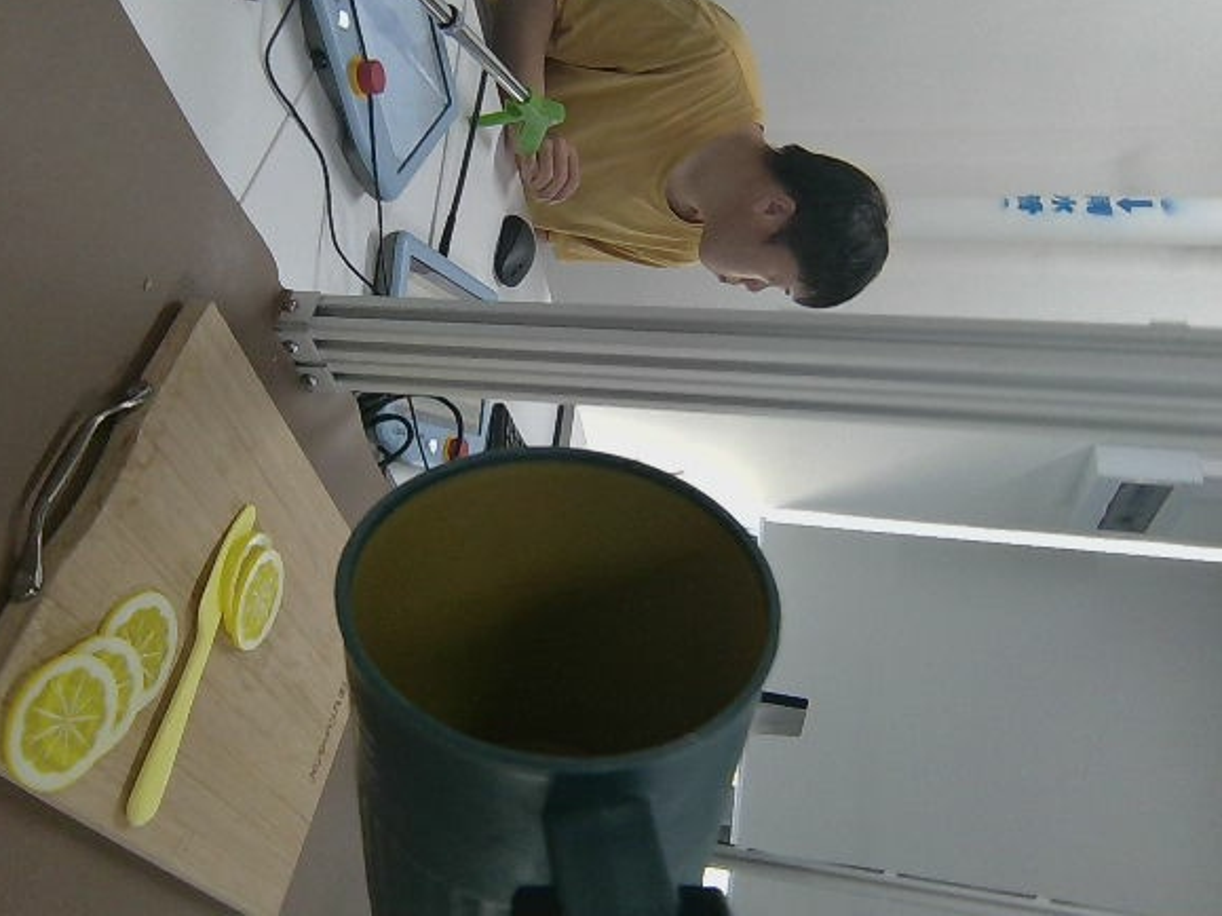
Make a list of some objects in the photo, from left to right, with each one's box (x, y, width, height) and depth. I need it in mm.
1. lemon slice: [2, 652, 116, 139]; 423 mm
2. lemon slice: [72, 635, 72, 112]; 459 mm
3. lemon slice: [99, 591, 80, 122]; 482 mm
4. yellow knife: [127, 504, 128, 323]; 485 mm
5. lemon slice: [219, 530, 53, 88]; 549 mm
6. lemon slice: [226, 547, 59, 103]; 568 mm
7. black computer mouse: [494, 213, 42, 74]; 1366 mm

